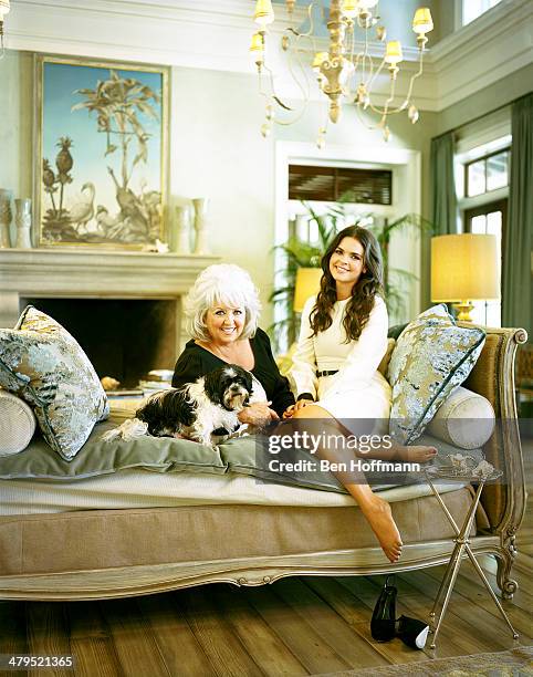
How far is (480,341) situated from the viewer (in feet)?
7.61

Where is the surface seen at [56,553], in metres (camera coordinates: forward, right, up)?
(2.00, -0.59, -0.61)

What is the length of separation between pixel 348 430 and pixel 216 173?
12.8 feet

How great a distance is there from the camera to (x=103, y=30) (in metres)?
5.50

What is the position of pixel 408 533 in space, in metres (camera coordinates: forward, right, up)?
(2.29, 0.46, -0.63)

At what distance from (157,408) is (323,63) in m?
2.19

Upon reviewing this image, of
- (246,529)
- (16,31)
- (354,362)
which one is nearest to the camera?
(246,529)

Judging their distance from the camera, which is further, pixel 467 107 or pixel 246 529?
pixel 467 107

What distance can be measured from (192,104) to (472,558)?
4.63 metres

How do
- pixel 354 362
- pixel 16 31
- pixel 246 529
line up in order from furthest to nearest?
pixel 16 31 > pixel 354 362 > pixel 246 529

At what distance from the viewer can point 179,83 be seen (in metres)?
5.73

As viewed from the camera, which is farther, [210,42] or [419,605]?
[210,42]

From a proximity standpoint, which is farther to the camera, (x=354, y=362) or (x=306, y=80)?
(x=306, y=80)

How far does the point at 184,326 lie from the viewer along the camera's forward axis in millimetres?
5648

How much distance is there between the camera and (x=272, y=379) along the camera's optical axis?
8.64 ft

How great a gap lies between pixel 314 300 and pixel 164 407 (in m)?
0.89

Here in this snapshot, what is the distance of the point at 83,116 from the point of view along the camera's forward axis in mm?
5500

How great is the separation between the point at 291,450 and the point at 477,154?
4.66 m

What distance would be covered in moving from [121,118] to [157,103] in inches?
12.7

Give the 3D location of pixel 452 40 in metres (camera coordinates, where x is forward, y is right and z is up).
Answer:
(5.87, 1.54, 2.46)

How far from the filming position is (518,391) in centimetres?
539

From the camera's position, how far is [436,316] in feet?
8.44

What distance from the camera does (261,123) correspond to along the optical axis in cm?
592
